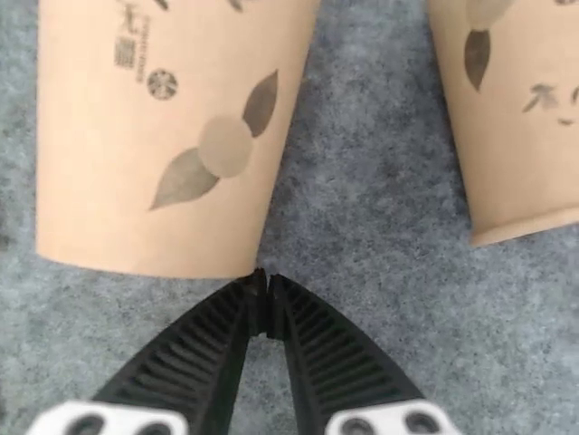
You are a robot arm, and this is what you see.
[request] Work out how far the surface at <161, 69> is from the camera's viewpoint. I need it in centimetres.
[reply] 8.3 cm
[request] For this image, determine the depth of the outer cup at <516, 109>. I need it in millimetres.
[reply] 97 mm
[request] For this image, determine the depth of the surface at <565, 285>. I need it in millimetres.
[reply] 143 mm
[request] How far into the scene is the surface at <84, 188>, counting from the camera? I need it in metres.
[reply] 0.086 m
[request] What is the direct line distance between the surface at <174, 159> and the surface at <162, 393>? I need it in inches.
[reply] 1.8 in
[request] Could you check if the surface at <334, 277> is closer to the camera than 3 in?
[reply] Nope
